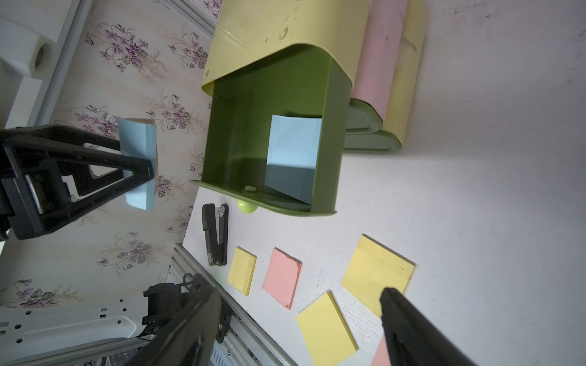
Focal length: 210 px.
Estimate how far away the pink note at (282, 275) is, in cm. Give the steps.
True span ~ 7.9 cm
Edges: (275, 299), (288, 256)
Apparent span = sqrt((288 - 275)**2 + (299 - 256)**2) = 45 px
Depth = focal length * true span / apparent span = 210 * 7.9 / 45 = 36.9 cm
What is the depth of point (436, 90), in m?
0.28
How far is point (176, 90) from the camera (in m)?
0.69
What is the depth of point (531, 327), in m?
0.19
